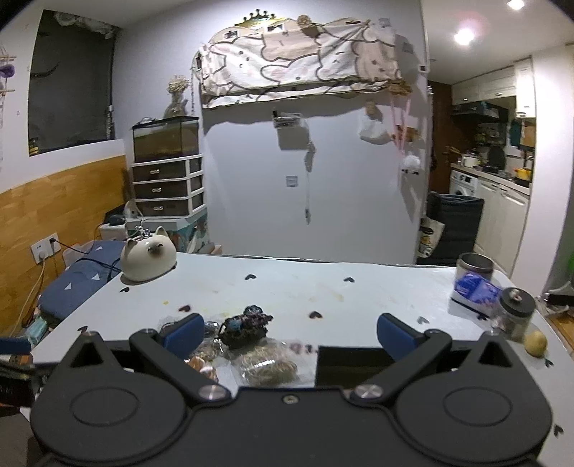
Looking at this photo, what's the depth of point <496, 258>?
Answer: ~191 cm
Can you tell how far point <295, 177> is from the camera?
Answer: ~130 cm
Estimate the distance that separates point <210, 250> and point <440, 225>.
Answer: ~128 cm
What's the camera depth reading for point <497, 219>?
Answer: ~188 cm
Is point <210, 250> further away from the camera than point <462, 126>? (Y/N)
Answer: N
